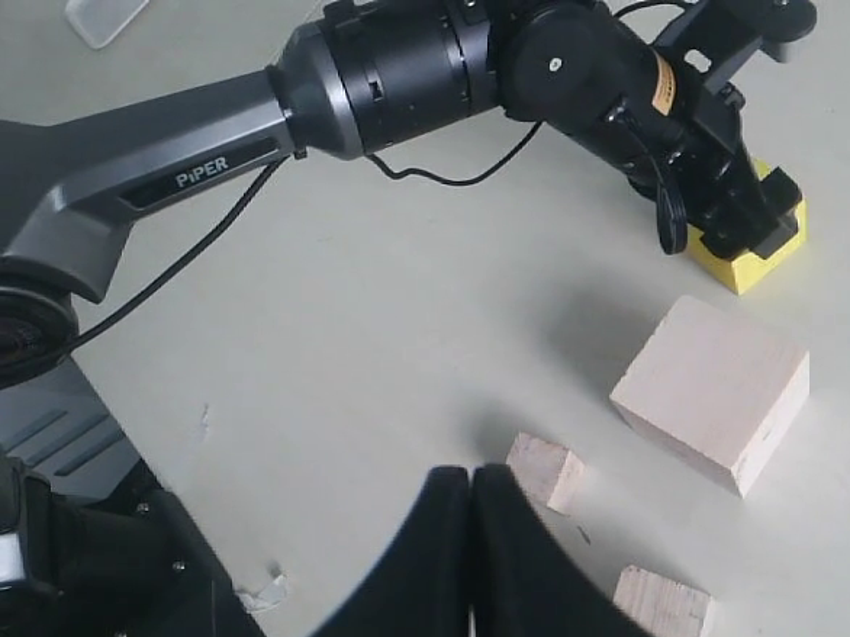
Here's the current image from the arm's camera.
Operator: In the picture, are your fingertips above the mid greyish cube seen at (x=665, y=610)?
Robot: Yes
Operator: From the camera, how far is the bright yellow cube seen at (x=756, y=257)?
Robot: 47.7 centimeters
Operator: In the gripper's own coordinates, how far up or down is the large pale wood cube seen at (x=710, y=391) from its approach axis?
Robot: Down: 10.7 centimeters
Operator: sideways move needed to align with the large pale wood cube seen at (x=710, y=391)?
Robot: Right: 14.4 centimeters
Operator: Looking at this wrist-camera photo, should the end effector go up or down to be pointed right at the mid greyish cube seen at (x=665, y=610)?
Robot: Down
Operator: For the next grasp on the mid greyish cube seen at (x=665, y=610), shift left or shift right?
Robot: Right
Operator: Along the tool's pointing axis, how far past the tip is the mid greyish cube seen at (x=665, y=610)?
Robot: 22.0 centimeters
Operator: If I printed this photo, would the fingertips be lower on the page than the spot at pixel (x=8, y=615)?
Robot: No
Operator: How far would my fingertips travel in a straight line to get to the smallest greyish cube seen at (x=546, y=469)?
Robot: 36.6 centimeters
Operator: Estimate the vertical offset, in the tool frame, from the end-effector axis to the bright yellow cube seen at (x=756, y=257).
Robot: Down: 5.4 centimeters
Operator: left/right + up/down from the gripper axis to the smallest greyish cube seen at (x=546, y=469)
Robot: Right: 5.8 centimeters, then down: 18.5 centimeters
